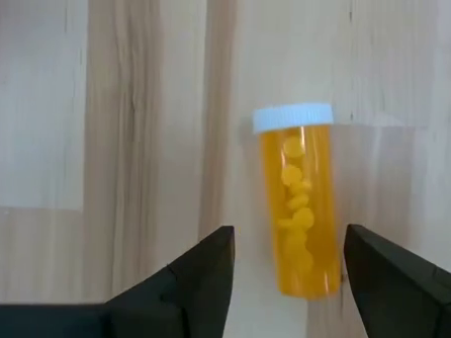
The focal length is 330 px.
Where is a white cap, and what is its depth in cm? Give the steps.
Pixel: (293, 117)
Opposite edges: (253, 121), (332, 111)
Apparent span = √((332 − 253)² + (121 − 111)²) = 80 px
Real span ≈ 2.9 cm
Depth = focal length × real span ÷ apparent span = 330 × 2.9 ÷ 80 = 12.0 cm
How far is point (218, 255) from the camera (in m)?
0.080
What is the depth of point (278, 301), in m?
0.126
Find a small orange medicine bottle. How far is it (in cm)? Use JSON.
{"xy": [298, 206], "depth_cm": 11.0}
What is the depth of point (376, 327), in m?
0.083
